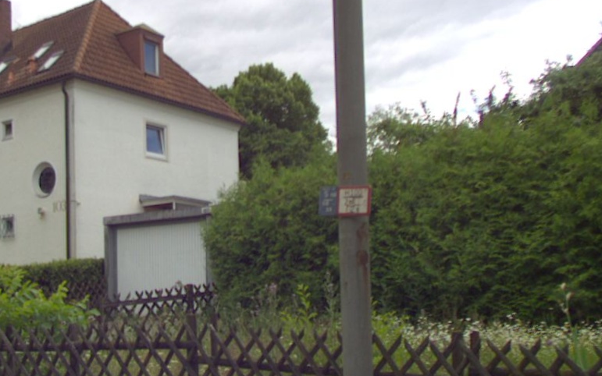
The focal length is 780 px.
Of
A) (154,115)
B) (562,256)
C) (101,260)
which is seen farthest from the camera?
(154,115)

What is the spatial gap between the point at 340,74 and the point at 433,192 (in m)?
4.66

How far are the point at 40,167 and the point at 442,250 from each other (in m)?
15.6

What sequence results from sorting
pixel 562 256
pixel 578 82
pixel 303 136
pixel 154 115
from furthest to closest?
pixel 303 136 → pixel 154 115 → pixel 578 82 → pixel 562 256

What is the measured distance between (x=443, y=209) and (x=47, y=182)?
16.5 m

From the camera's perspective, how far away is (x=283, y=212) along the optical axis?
35.9ft

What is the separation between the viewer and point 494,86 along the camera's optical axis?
1776 cm

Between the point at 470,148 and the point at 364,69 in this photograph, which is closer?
the point at 364,69

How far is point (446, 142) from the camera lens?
10.5 m

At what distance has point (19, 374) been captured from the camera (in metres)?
7.36

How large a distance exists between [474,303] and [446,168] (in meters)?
1.78

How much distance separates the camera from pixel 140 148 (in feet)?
78.6

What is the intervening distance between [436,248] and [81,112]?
579 inches

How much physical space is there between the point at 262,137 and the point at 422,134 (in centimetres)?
3065

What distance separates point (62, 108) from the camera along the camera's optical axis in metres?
21.8

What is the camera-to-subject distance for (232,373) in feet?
23.0

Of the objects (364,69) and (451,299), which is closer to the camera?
(364,69)

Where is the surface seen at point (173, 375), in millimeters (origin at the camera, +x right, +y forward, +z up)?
(-1066, 6456, -1542)

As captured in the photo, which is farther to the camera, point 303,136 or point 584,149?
point 303,136

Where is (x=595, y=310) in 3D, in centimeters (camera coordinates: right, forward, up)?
(303, 900, -129)

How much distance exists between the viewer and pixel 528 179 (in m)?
9.72

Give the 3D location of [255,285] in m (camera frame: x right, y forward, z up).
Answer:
(-0.63, 10.91, -1.32)

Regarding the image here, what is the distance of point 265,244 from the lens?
36.0 ft
